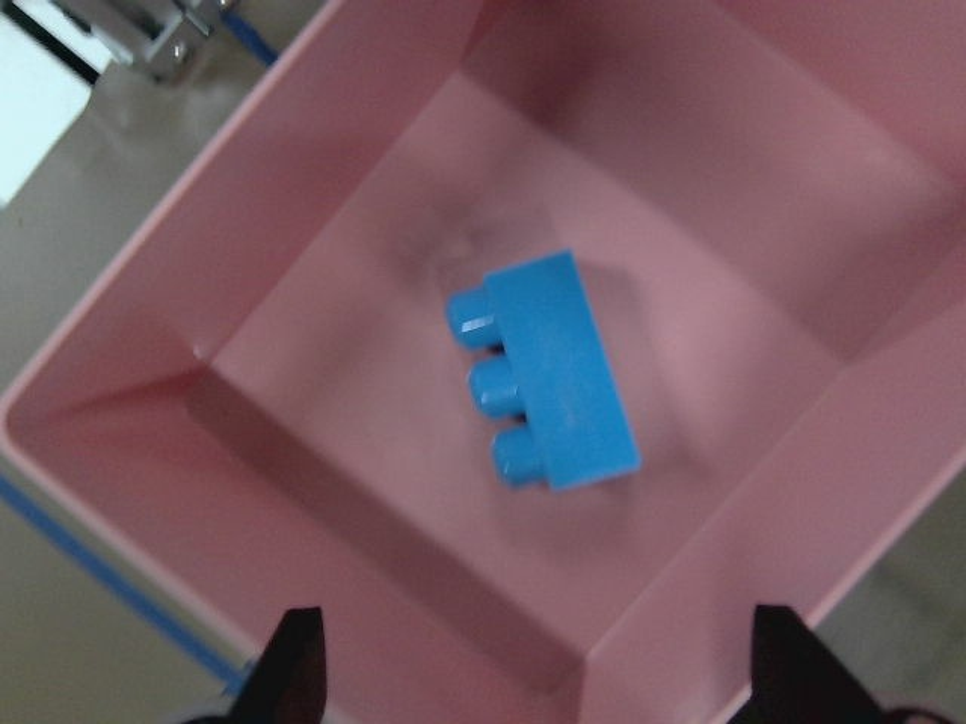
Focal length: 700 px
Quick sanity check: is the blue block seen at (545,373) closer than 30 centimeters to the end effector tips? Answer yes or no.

Yes

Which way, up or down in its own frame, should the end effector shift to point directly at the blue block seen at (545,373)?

Up

